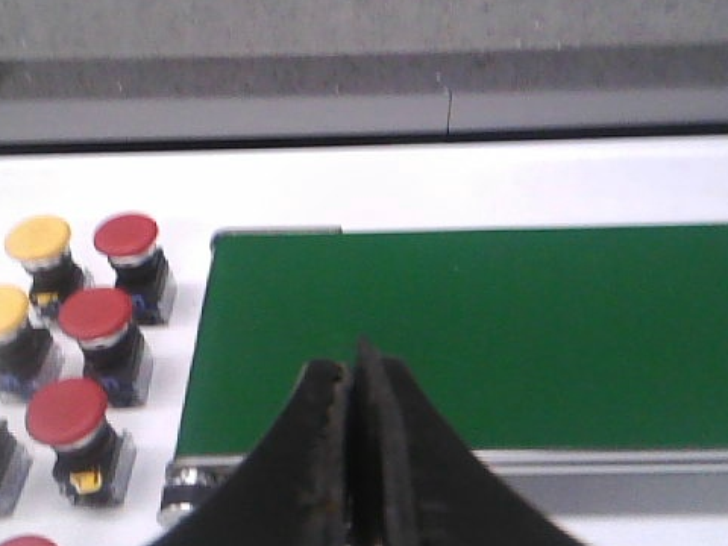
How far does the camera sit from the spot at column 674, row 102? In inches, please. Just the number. 23.2
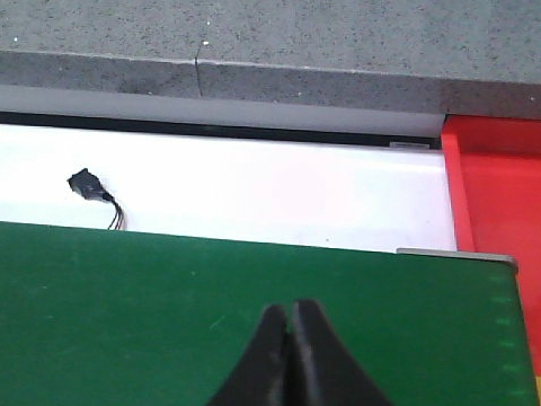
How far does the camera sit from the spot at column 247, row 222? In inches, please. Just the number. 18.7
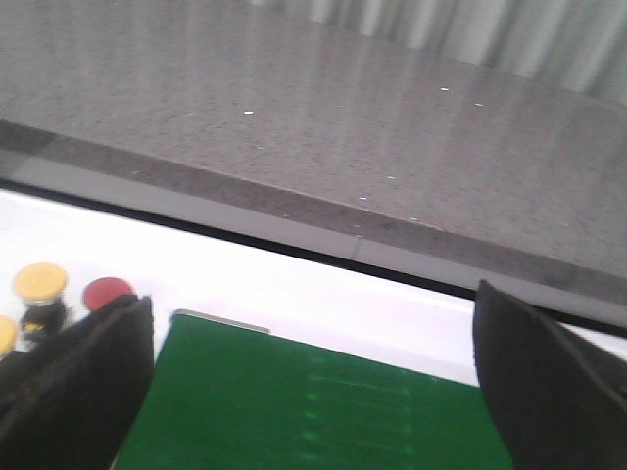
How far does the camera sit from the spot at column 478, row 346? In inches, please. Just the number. 4.6
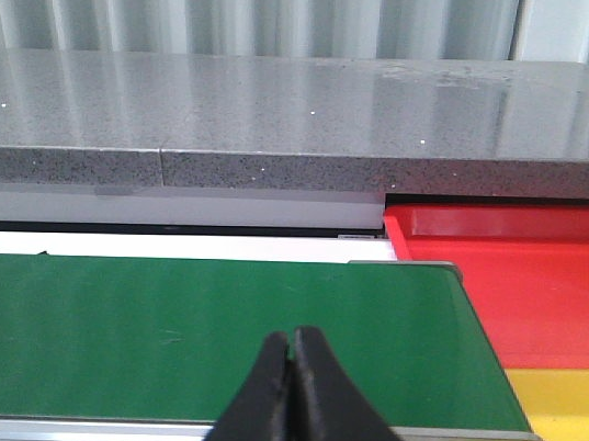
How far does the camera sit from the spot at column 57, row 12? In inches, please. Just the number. 40.8
